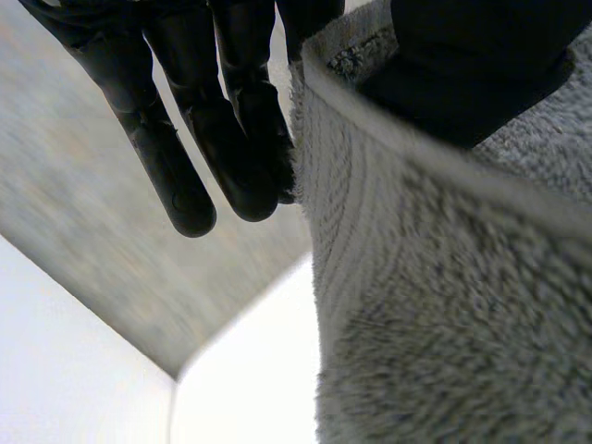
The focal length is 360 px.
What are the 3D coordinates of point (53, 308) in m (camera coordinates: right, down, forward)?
(-0.367, 0.126, 0.542)

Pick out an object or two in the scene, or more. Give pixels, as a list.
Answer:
- towel [444, 278]

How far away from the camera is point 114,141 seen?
58.8 centimetres

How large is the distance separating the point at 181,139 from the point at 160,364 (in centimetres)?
41.8

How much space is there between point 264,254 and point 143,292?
22.5 cm

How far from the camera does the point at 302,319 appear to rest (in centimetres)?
53.9

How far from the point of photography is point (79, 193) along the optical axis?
0.590 meters

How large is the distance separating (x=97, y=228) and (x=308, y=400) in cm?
44.7

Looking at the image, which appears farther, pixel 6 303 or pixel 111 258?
pixel 111 258

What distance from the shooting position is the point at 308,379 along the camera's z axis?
426 millimetres

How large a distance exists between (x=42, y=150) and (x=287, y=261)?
17.58 inches

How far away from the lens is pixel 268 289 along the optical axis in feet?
2.303

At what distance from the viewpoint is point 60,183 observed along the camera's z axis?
0.581 metres

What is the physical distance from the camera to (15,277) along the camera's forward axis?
52.2cm

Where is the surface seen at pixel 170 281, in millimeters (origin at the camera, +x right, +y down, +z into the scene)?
(-228, 102, 655)

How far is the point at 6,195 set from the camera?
56.5 centimetres

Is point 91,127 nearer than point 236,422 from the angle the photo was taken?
No
